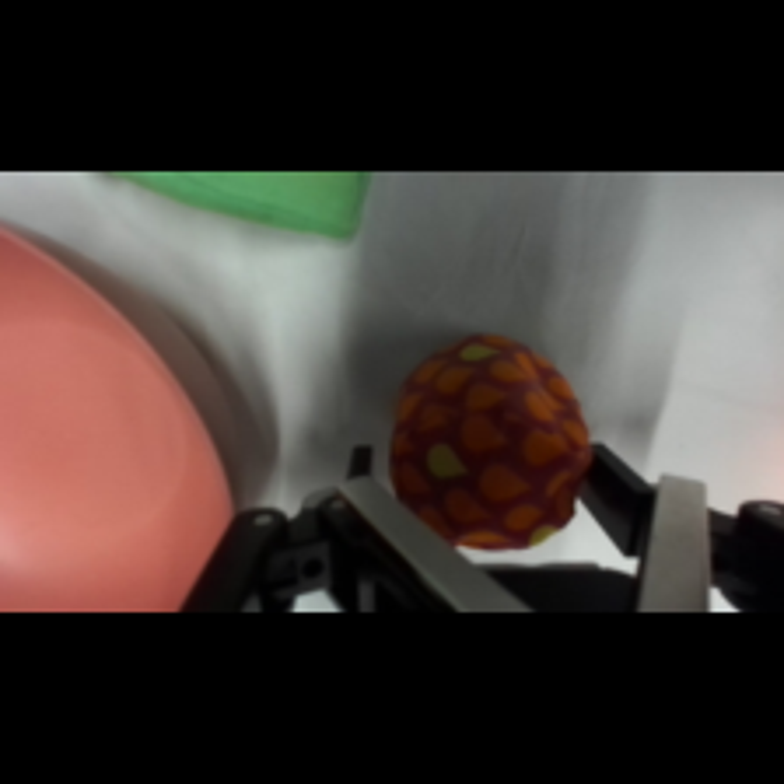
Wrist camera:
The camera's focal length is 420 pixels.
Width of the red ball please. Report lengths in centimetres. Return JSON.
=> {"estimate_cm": 5.8}
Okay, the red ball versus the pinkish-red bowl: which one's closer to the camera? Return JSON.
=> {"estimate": "red ball"}
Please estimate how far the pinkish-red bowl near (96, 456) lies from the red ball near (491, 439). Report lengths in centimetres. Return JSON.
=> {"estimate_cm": 15.8}
